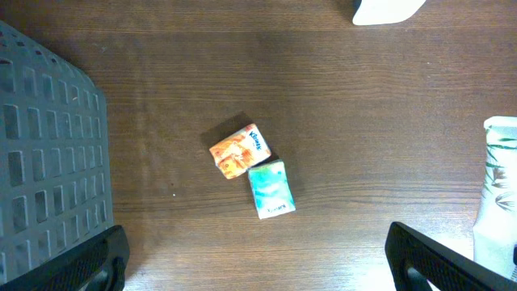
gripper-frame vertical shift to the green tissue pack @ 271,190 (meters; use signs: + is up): -0.147
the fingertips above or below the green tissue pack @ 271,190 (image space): below
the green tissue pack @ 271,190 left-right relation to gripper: right
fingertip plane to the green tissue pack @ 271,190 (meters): 0.235
